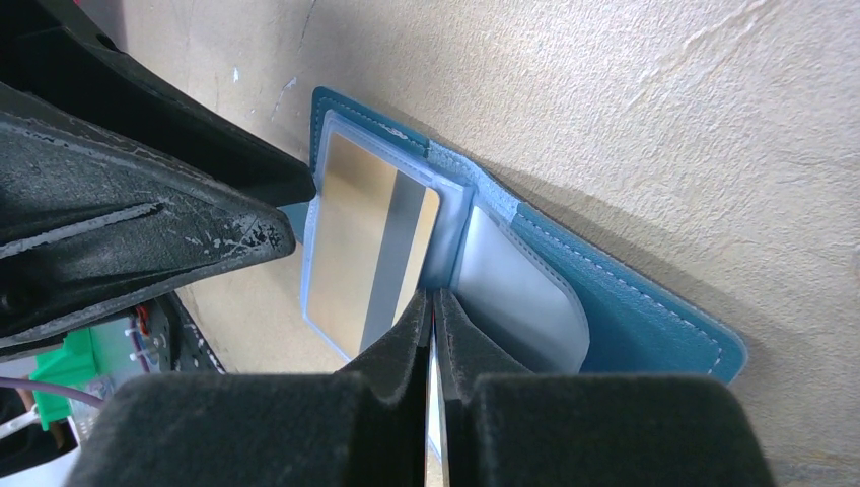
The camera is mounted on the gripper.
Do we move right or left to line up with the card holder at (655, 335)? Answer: My answer: right.
